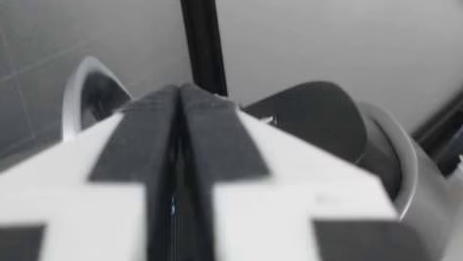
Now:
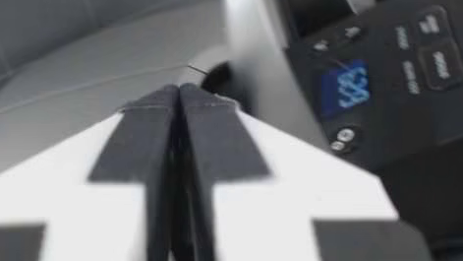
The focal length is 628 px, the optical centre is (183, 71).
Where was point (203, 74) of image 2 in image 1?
hidden
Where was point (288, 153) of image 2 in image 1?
on the gripper
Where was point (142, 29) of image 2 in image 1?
[5, 167]
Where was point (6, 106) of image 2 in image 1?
out of view
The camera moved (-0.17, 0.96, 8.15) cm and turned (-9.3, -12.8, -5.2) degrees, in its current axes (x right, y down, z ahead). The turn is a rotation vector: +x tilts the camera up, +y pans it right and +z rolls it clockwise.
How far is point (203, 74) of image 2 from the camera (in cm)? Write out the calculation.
Match in image 1: hidden, so can't triangulate
Estimated depth ≈ 25.0 cm
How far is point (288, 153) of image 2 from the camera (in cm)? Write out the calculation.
Match in image 1: it moves with the camera, so can't triangulate
Estimated depth ≈ 7.9 cm
